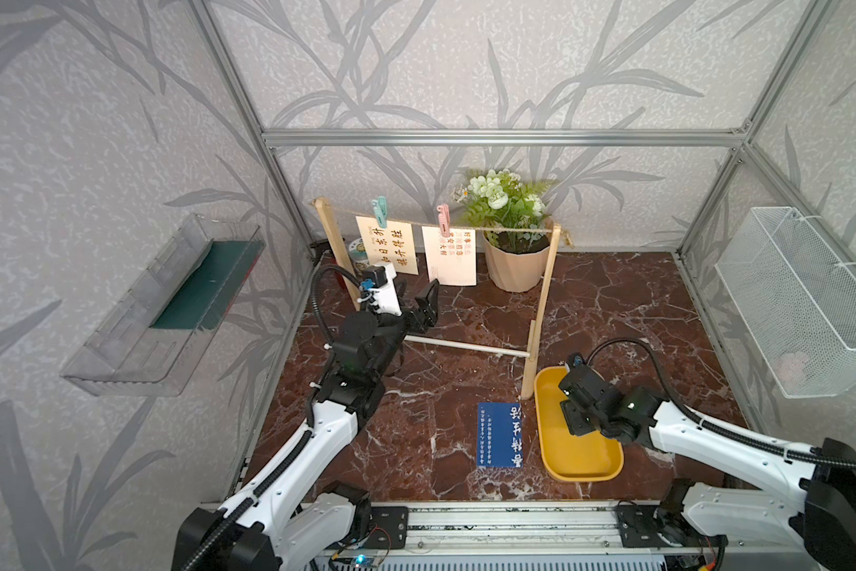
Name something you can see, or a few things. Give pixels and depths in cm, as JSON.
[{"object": "pink clothespin", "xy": [444, 216], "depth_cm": 63.6}, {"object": "green clothespin", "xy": [381, 208], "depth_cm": 64.9}, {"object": "blue postcard white text", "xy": [499, 425], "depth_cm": 87.9}, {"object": "white wire basket", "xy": [829, 334], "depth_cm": 61.6}]
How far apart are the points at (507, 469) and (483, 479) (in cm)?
5.5
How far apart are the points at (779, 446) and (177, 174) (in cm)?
104.0
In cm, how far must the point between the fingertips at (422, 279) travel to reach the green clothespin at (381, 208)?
16.2
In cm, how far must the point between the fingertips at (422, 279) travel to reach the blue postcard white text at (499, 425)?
38.6
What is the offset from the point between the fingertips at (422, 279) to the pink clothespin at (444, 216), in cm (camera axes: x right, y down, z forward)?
5.4, -10.2, -11.2
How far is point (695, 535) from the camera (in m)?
0.64
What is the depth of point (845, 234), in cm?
73.2
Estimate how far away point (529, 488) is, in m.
0.80
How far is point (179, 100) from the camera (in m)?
0.73
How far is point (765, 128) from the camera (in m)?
0.92
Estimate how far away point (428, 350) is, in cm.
100.7
